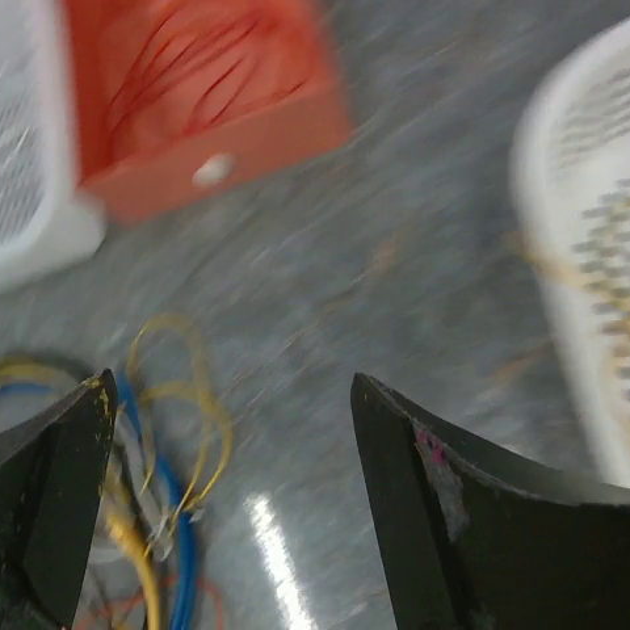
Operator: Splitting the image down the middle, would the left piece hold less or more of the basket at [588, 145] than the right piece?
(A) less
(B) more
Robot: A
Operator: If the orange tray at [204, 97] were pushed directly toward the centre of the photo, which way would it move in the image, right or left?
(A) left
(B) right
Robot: B
